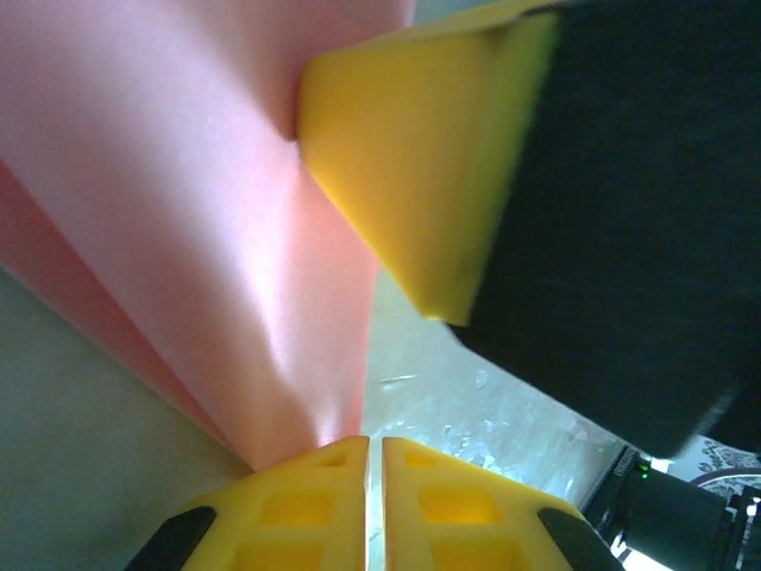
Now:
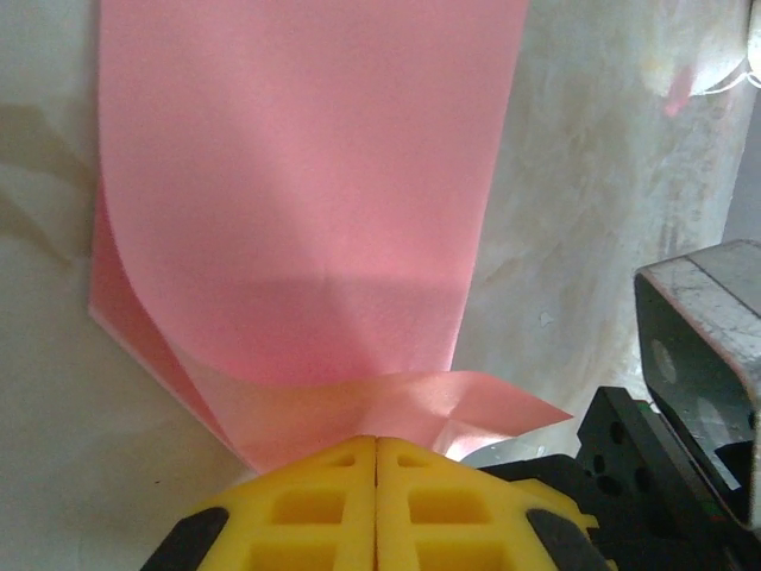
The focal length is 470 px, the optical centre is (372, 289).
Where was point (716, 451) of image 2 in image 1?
out of view
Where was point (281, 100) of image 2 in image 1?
out of view
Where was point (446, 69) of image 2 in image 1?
out of view
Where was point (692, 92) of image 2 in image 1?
out of view
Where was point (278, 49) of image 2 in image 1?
out of view
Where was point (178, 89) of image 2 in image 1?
out of view
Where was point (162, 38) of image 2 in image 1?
out of view
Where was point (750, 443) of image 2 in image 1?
out of view
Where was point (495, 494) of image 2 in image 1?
on the gripper
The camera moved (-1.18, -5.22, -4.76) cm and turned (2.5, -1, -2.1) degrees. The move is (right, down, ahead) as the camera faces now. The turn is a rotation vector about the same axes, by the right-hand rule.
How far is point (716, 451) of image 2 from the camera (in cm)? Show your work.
In image 1: out of view, so can't triangulate
Estimated depth ≈ 10.1 cm
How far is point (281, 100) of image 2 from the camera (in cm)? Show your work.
In image 1: out of view, so can't triangulate
Estimated depth ≈ 8.2 cm
